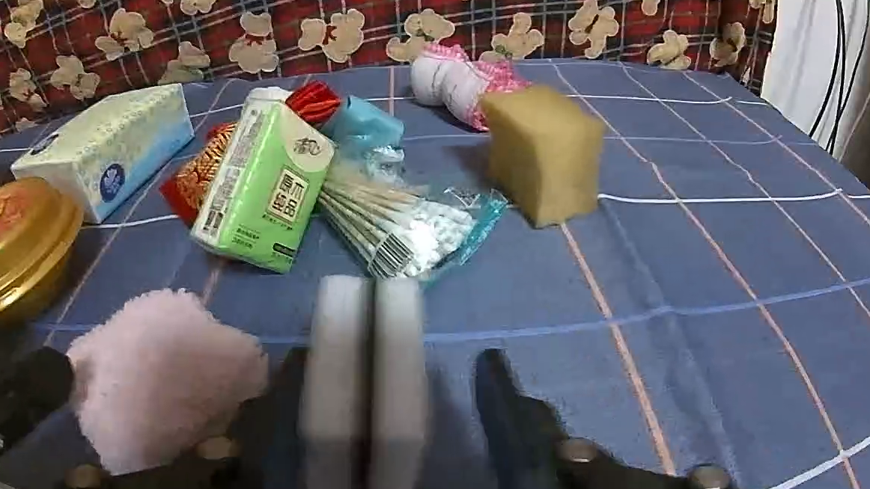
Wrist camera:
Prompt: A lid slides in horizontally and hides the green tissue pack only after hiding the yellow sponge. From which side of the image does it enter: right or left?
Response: right

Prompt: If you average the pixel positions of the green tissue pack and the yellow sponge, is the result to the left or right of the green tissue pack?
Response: right

